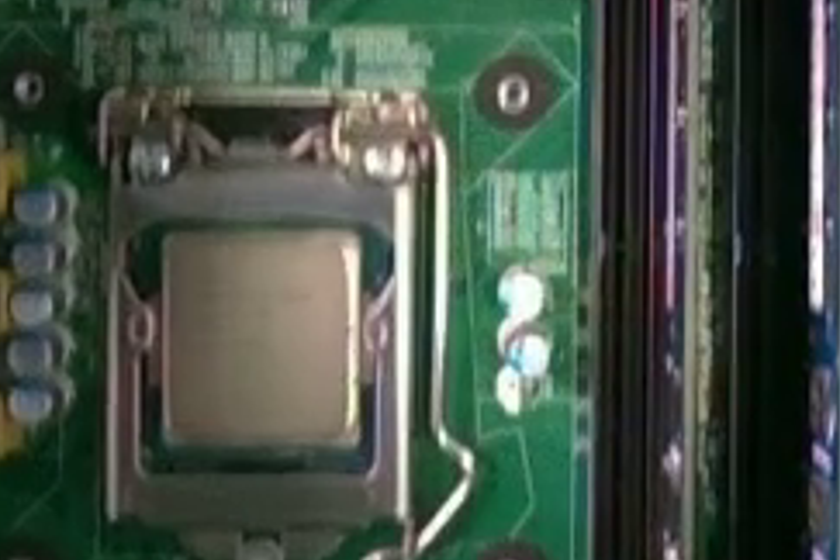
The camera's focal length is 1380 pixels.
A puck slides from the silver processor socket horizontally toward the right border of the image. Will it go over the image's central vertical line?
Yes
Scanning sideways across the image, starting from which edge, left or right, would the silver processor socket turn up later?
Right
